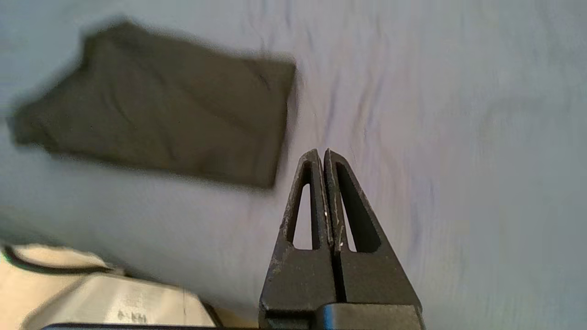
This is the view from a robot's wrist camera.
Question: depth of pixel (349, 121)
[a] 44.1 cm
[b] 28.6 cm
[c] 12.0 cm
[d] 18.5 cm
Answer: a

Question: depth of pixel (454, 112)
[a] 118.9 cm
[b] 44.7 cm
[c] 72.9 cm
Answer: b

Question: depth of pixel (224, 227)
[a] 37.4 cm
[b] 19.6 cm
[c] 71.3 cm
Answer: a

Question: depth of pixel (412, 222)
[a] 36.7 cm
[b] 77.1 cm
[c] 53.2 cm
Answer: a

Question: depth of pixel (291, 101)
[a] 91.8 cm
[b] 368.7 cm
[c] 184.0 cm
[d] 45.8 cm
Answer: d

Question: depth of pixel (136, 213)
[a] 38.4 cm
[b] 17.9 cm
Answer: a

